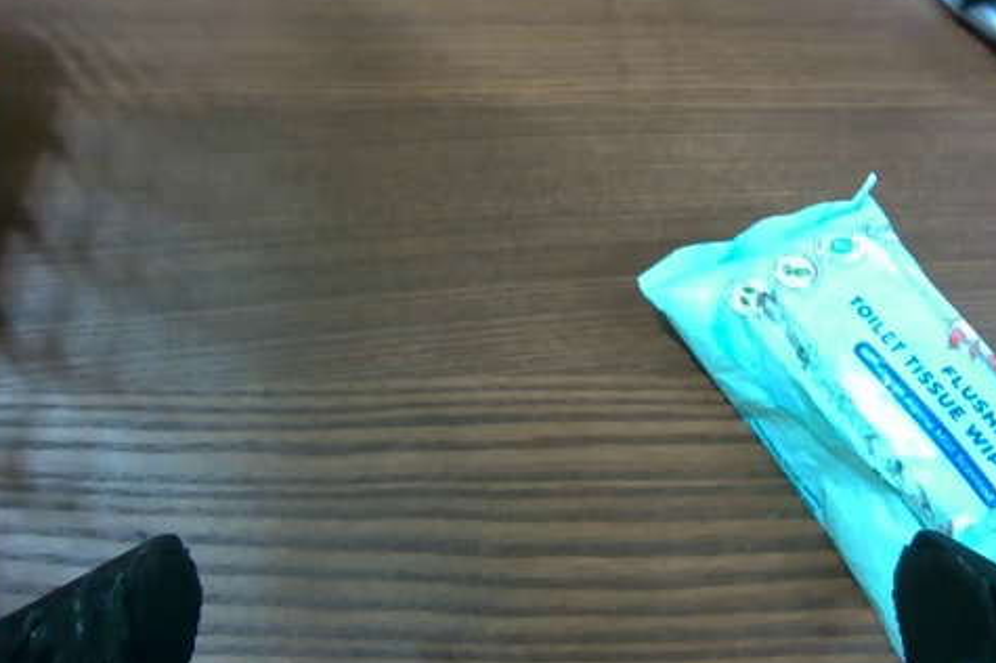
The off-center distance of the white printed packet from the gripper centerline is 9.3 cm right.
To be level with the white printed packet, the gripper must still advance 7.1 cm.
